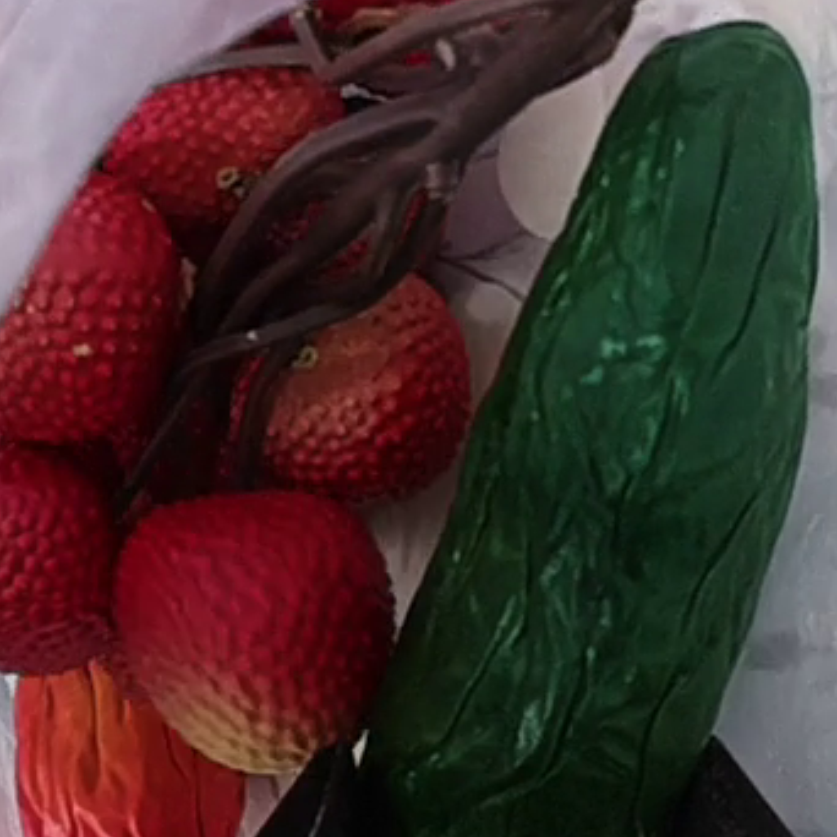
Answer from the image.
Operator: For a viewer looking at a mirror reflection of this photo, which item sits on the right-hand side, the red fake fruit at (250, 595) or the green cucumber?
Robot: the red fake fruit
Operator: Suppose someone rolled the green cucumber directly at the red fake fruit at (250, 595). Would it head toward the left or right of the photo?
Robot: left
